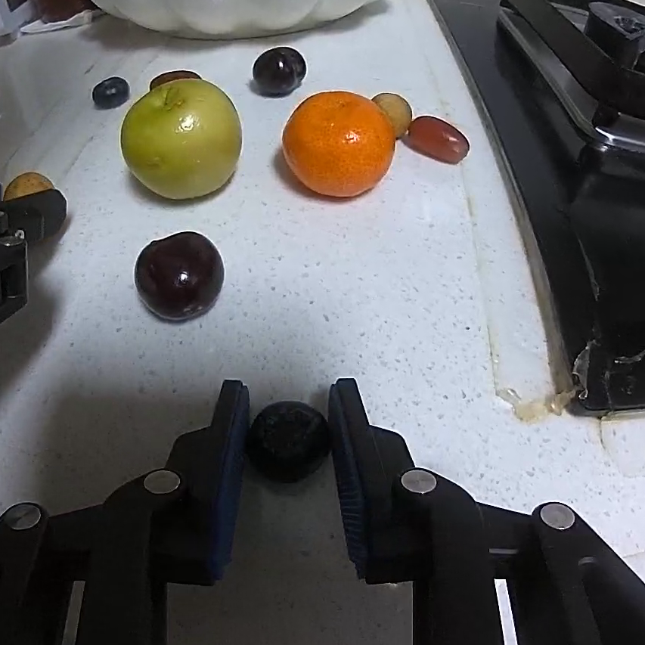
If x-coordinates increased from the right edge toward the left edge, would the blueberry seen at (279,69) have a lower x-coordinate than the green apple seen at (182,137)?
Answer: Yes
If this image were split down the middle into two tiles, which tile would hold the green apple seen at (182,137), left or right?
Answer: Left
